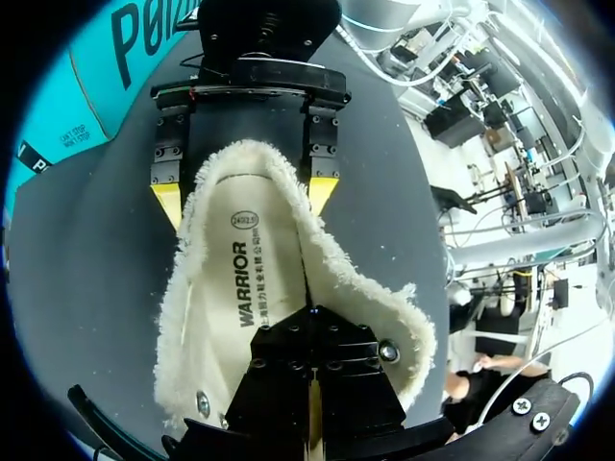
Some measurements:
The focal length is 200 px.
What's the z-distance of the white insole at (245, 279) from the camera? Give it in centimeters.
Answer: around 11.4 cm
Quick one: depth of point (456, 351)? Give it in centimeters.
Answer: around 131.1 cm
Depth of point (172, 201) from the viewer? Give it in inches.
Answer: around 3.7 in
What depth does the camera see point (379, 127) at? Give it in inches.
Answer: around 9.2 in
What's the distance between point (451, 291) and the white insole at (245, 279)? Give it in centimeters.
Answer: around 110.5 cm
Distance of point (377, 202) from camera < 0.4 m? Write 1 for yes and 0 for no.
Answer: 1
